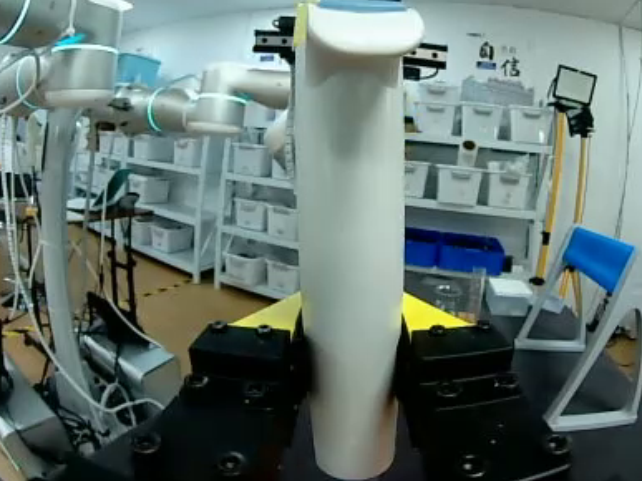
Prompt: Tell me how far it is between the point at (246, 186) and the point at (583, 301). I need it in metres. Digits only.
Response: 3.07

Prompt: What is the depth value of the point at (170, 65)? I need it in metres. Digits only.
Response: 3.44

Prompt: What's the range from the camera to the point at (246, 186)? I need it in metres. Digits only.
Response: 3.15

Prompt: What depth would a depth sensor at the camera report for the point at (277, 208)? I need it in metres. Digits only.
Response: 2.49

